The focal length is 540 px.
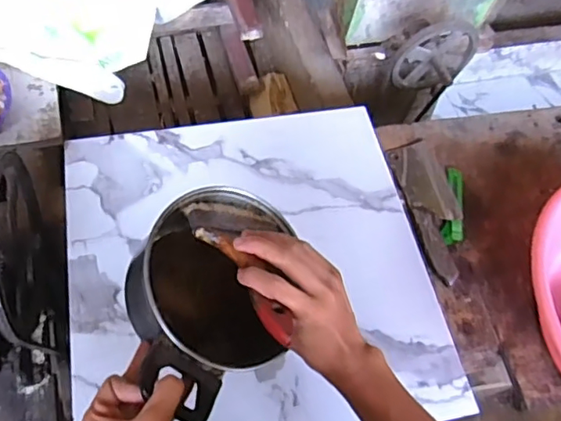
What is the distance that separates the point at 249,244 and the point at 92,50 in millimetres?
839

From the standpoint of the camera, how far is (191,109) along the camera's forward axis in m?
1.372

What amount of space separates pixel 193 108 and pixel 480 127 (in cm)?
72.0

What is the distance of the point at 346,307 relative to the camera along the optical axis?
0.486m

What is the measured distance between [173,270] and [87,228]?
24.4 centimetres

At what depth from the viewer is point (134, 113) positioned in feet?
4.421

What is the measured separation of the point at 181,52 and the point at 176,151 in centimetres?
71.3

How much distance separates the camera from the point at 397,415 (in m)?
0.476

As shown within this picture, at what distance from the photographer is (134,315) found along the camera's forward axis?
52.1 cm

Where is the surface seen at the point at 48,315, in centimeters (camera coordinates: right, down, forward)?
(-40.6, 18.0, 93.8)

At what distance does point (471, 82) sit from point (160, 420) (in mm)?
2054

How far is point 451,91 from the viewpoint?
2.127m

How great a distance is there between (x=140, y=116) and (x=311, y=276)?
1.011 m

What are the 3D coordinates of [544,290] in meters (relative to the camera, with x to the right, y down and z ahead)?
(0.331, 0.099, 0.708)

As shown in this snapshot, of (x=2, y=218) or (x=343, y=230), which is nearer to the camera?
(x=2, y=218)

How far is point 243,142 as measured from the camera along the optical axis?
34.18 inches

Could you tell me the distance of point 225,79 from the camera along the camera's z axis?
56.51 inches

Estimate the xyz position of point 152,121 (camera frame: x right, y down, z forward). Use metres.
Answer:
(-0.328, -0.228, 1.351)

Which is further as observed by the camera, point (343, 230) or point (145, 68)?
point (145, 68)

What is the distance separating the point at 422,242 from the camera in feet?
2.715

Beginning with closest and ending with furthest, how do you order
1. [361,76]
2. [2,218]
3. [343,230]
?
[2,218] → [343,230] → [361,76]

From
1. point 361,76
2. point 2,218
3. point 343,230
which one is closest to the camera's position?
point 2,218

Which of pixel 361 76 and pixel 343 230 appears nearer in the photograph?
pixel 343 230
